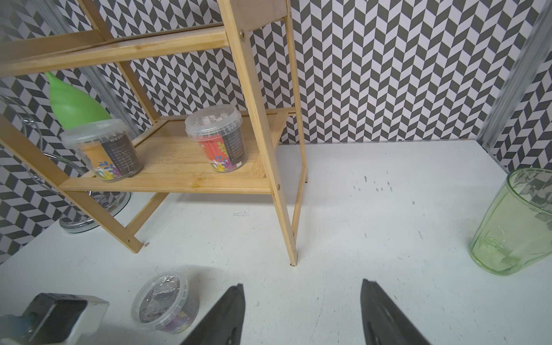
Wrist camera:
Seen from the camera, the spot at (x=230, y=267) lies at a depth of 13.8 in.
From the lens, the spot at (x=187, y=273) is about 13.8 in away.
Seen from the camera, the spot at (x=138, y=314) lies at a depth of 10.0 in.
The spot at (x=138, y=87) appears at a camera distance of 16.2 in.
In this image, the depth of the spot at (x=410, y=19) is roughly 17.1 in.
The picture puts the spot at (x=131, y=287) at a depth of 13.5 in.
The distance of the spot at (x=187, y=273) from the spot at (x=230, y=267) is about 3.2 in.
